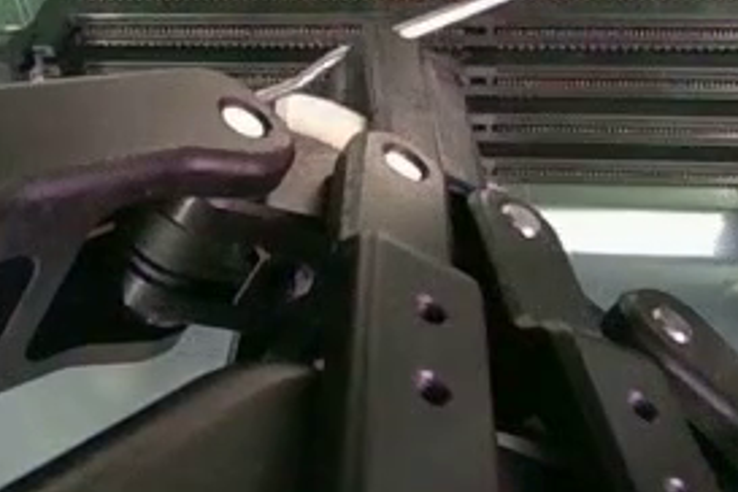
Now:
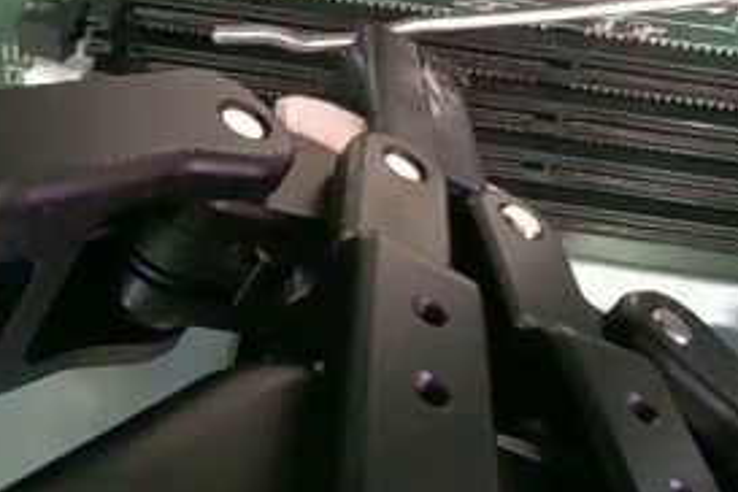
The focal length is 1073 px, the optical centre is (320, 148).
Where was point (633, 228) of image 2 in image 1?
[584, 173]
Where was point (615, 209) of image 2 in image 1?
[562, 157]
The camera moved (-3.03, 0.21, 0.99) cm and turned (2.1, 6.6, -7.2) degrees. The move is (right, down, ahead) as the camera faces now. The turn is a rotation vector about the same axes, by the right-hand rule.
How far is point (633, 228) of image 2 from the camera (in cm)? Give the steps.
In image 1: (584, 173)
Lens distortion: small
Corrected for the turn = (584, 173) rotated by (-2.1, -6.6, 7.2) degrees = (449, 236)
Shift in x = 449 - 633 = -184 px
Pixels from centre = 449 - 320 = 129 px
Depth = (focal length * move right - pixels from centre * move ahead) / shift = (1073 * (-3.03) - 129 * 0.99) / (-184) = (-3251.19 - 127.71) / (-184) = -3378.9 / (-184) = 18.4 cm
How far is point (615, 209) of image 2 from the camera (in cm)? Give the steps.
In image 1: (562, 157)
Lens distortion: small
Corrected for the turn = (562, 157) rotated by (-2.1, -6.6, 7.2) degrees = (430, 218)
Shift in x = 430 - 615 = -185 px
Pixels from centre = 430 - 320 = 110 px
Depth = (focal length * move right - pixels from centre * move ahead) / shift = (1073 * (-3.03) - 110 * 0.99) / (-185) = (-3251.19 - 108.9) / (-185) = -3360.09 / (-185) = 18.2 cm
